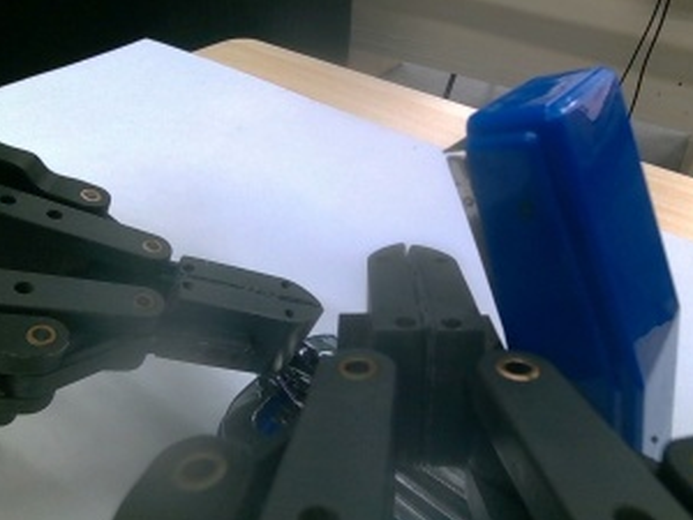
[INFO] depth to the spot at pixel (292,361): 0.149 m
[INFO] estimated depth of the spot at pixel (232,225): 0.246 m
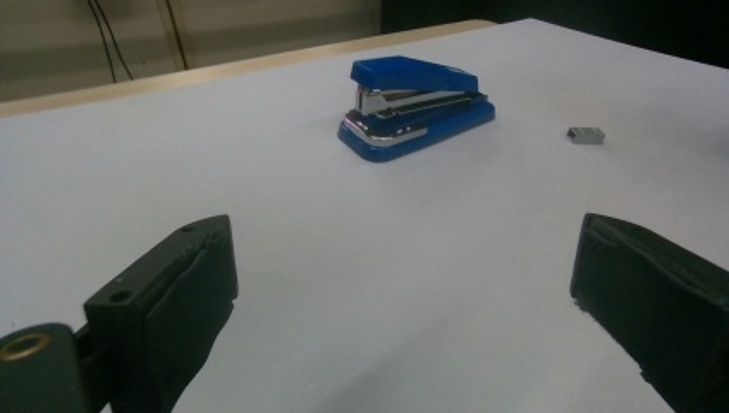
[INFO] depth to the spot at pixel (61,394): 0.045 m
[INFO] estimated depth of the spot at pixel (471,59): 0.438 m
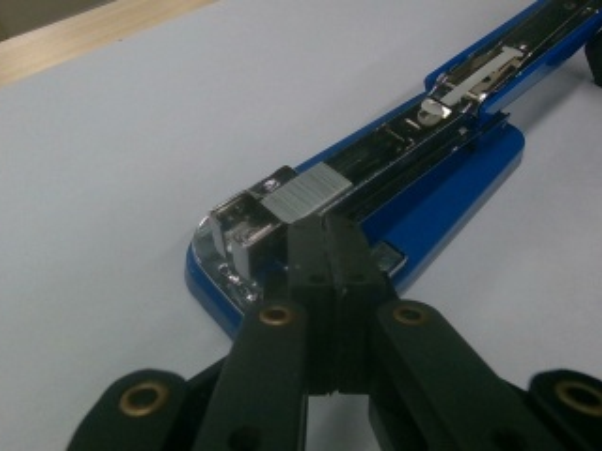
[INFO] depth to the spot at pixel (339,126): 0.180 m
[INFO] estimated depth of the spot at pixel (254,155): 0.169 m
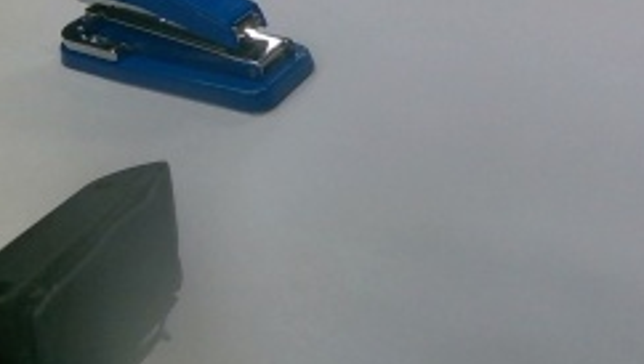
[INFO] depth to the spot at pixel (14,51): 0.335 m
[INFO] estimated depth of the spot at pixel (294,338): 0.181 m
